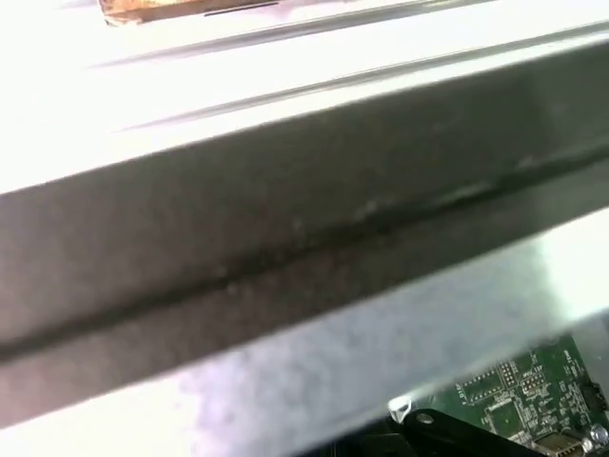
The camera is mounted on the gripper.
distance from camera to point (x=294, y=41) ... 0.217 meters.
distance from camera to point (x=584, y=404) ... 0.181 meters.
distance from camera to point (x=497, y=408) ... 0.174 meters.
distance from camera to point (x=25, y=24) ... 0.194 meters.
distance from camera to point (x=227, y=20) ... 0.213 meters.
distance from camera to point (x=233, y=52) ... 0.210 meters.
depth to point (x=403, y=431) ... 0.141 meters.
